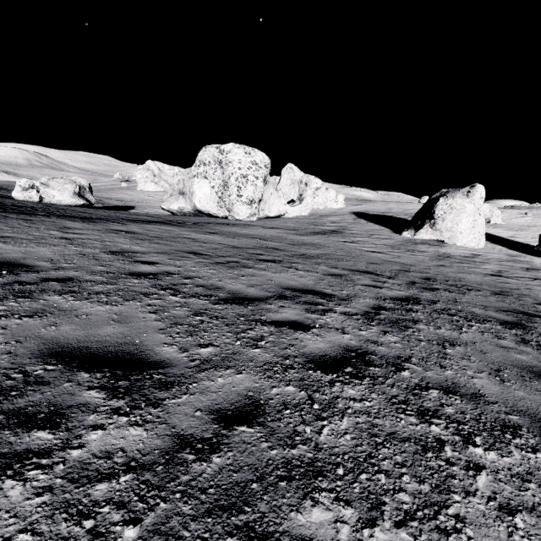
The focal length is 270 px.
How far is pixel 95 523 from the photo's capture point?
1338 mm

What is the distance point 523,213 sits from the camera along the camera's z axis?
36.9m

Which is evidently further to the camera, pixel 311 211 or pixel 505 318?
pixel 311 211

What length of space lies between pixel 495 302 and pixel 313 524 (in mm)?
8915

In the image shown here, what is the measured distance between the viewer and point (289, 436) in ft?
6.64

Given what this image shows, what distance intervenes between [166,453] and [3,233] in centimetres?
866

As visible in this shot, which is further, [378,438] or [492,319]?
[492,319]

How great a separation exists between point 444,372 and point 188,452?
3.09 meters

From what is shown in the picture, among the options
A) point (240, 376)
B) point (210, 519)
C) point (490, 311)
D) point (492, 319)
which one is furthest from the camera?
point (490, 311)

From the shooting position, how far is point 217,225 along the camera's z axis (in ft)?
61.5

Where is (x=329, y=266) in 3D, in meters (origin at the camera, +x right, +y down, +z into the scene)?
(2.01, -0.13, 9.26)

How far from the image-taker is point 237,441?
1.92 metres

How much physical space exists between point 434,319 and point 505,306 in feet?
12.7

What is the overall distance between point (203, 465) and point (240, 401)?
0.64m

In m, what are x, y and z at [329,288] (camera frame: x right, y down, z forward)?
(1.40, 0.43, 6.44)

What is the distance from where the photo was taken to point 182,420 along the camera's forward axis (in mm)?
2027

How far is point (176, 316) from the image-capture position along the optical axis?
376 centimetres

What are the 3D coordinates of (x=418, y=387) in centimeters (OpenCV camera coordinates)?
(160, 126, 292)

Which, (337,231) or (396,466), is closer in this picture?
(396,466)

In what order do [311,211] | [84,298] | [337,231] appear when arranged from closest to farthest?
[84,298] → [337,231] → [311,211]

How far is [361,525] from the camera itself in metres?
1.50

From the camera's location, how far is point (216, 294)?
4.89 metres

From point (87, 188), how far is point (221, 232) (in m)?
21.2
